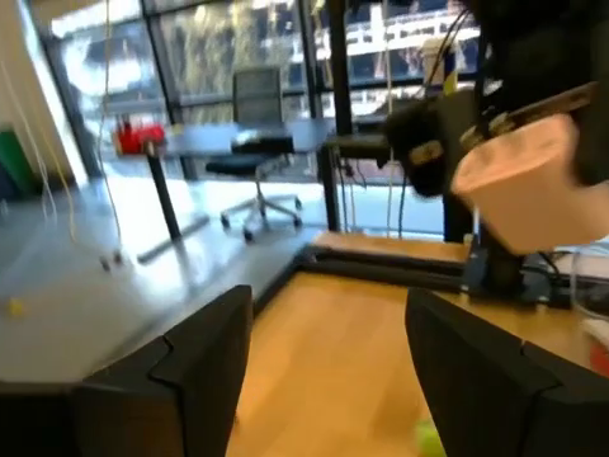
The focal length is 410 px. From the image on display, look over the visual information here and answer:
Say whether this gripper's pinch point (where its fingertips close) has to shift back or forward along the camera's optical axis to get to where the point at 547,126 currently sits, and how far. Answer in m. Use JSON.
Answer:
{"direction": "forward", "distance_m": 0.042}

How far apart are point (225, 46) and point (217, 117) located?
0.644m

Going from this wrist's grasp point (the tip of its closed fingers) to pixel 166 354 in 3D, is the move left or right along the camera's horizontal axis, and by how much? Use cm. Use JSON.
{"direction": "left", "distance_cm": 2.8}

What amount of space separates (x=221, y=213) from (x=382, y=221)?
4.475 feet

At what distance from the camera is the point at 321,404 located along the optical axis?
51.0 centimetres

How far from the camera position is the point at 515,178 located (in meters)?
0.149

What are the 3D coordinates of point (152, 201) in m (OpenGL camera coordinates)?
(-1.546, 0.278, -4.122)

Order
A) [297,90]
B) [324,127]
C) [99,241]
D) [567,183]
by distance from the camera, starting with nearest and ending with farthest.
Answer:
[567,183] < [324,127] < [99,241] < [297,90]

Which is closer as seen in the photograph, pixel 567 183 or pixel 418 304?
pixel 418 304

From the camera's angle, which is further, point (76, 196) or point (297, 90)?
point (76, 196)

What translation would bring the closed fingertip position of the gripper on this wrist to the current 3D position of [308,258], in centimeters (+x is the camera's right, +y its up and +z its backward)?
(0.2, -3.9, -71.4)

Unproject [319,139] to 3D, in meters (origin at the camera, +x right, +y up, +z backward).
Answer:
(0.073, 0.467, -2.155)

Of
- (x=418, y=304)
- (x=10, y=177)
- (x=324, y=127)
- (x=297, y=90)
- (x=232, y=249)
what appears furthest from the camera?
(x=10, y=177)

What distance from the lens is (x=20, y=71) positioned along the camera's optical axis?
169.45 inches

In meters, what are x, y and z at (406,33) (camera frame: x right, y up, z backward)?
(0.773, 1.481, -3.150)

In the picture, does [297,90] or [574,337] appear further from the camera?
[297,90]

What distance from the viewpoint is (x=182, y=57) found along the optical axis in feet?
12.749

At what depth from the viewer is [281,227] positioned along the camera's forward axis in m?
3.210

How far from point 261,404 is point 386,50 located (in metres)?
3.223

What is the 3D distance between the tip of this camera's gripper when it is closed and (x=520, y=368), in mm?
53

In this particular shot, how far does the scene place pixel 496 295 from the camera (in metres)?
0.652

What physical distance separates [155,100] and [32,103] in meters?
1.520

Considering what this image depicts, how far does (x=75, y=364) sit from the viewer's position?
76.89 inches

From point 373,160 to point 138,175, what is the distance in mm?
4119

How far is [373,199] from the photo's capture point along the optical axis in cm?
322.2

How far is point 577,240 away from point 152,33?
4449 millimetres

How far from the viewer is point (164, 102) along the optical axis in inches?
163.36
